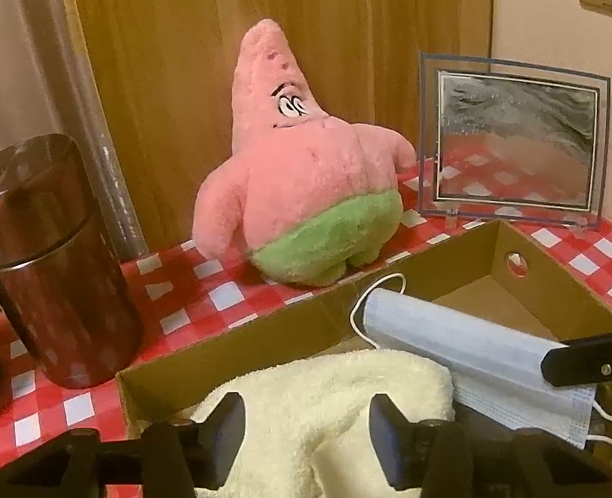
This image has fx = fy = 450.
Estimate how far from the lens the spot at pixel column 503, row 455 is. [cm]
7.7 cm
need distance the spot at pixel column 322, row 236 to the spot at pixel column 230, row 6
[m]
0.245 m
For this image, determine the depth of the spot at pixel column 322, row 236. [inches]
14.5 in
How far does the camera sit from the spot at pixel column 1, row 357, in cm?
37.3 cm
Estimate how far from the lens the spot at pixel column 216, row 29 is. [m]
0.396 m
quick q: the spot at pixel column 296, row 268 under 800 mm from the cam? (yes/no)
yes
